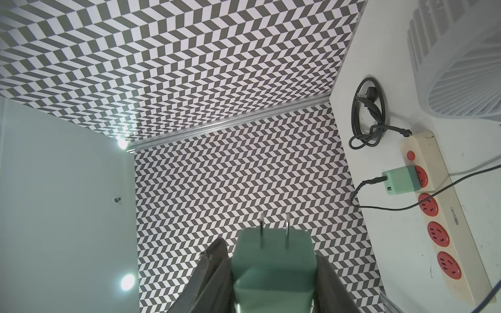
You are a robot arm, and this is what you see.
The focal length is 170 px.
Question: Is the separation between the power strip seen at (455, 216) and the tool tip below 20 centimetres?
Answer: No.

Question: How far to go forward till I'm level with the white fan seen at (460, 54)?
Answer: 6.7 centimetres.

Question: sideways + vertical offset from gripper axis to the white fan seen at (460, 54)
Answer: Right by 12.5 centimetres / up by 9.7 centimetres.

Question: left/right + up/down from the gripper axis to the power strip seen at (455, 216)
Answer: Right by 28.3 centimetres / down by 9.1 centimetres.

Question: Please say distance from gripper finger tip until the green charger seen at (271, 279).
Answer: 2.8 centimetres.

